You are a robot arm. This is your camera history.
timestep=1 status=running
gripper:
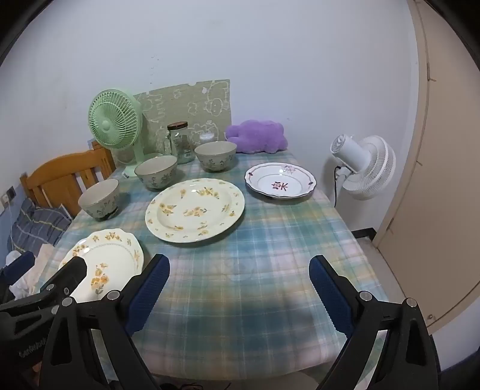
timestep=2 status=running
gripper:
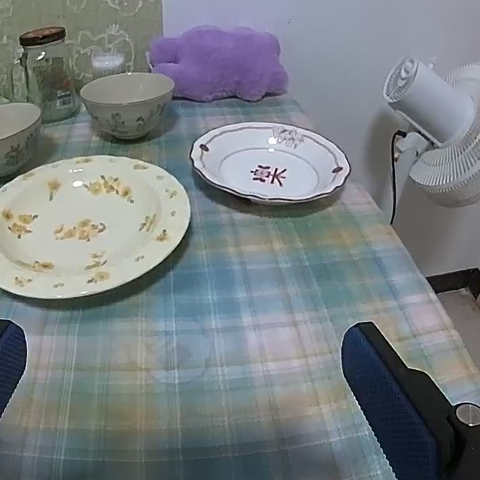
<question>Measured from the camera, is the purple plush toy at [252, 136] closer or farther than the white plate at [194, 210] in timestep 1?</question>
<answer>Farther.</answer>
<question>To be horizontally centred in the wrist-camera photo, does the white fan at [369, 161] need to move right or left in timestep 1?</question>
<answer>Left.</answer>
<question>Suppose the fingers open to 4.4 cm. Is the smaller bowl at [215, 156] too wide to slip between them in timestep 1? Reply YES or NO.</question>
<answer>YES.</answer>
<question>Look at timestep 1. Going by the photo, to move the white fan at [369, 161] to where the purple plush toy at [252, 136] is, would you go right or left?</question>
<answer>Left.</answer>
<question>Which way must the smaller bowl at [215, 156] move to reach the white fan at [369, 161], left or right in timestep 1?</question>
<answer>Right.</answer>
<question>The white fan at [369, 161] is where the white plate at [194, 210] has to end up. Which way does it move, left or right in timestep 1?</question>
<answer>Right.</answer>
